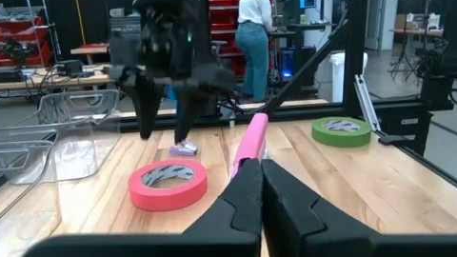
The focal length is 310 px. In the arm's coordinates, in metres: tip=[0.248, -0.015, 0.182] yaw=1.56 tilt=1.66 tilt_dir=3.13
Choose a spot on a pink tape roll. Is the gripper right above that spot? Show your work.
Pink tape roll: at (158, 200)
Spot straight below the gripper: below the picture
Offset right in the picture ≈ -0.121 m
Offset up in the picture ≈ 0.286 m
Picture right, in the arm's axes = (cos(yaw), sin(yaw)) = (cos(1.56), sin(1.56)) = (0.011, 1.000)
Picture up, in the arm's axes = (-sin(yaw), cos(yaw)) = (-1.000, 0.011)
Move = offset right × picture right + offset up × picture up = -0.121 × (0.011, 1.000) + 0.286 × (-1.000, 0.011) = (-0.287, -0.118) m
Target = tip + move = (0.248, -0.015) + (-0.287, -0.118) = (-0.039, -0.133) m
Distance to move = √((-0.287)² + (-0.118)²) = 0.310 m
Lined up (within 0.02 m)? 0.310 ≥ 0.02, so no
